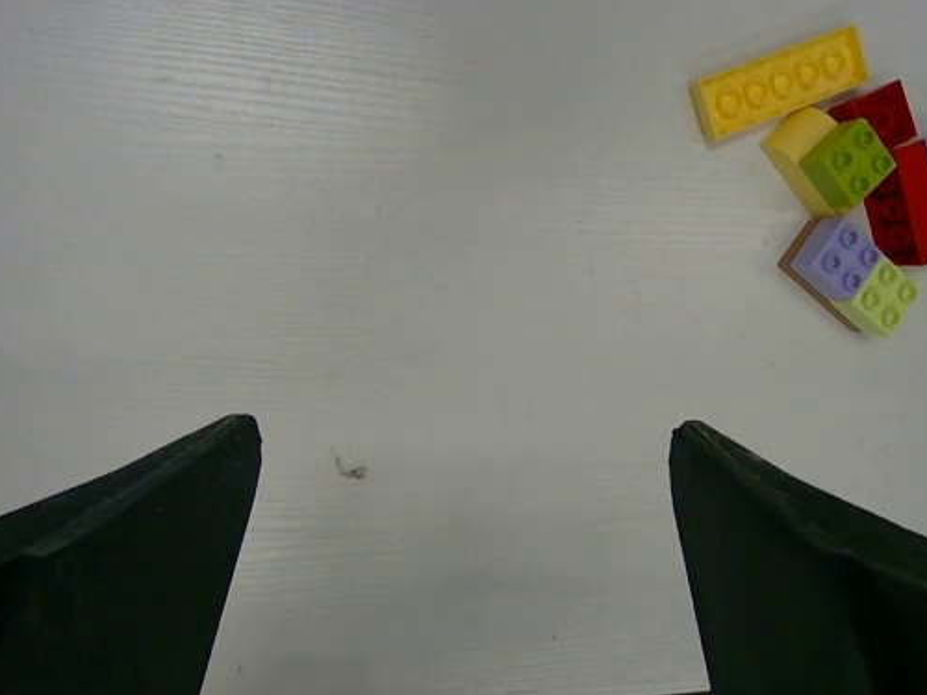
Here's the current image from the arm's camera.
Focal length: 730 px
Left of the end effector or right of it, where's the lavender brick at 837,260?
Answer:
right
In the approach direction, what's the distance between the fingertips and the lavender brick at 837,260?
Answer:
187 mm
How far would the fingers have to move in a straight line to touch the small lime brick at 850,162?
Answer:
293 mm
